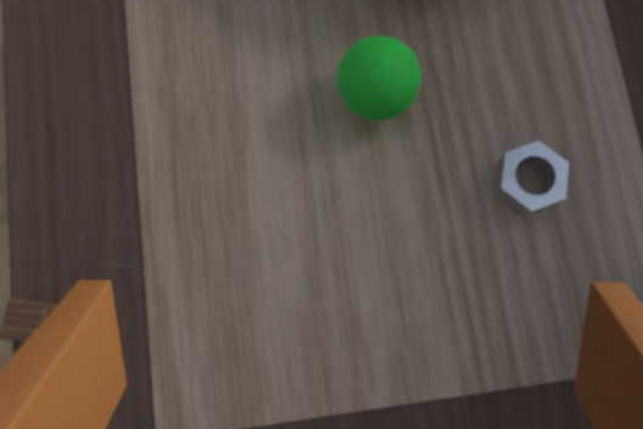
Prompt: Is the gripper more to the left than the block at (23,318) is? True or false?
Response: False

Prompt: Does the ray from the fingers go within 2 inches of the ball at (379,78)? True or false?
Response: True

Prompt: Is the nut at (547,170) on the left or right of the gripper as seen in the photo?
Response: Right

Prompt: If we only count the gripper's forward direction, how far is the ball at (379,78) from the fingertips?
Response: 0.270 metres

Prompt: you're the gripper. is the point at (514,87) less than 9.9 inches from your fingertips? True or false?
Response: False

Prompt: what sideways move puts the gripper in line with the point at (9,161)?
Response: Left by 0.213 metres

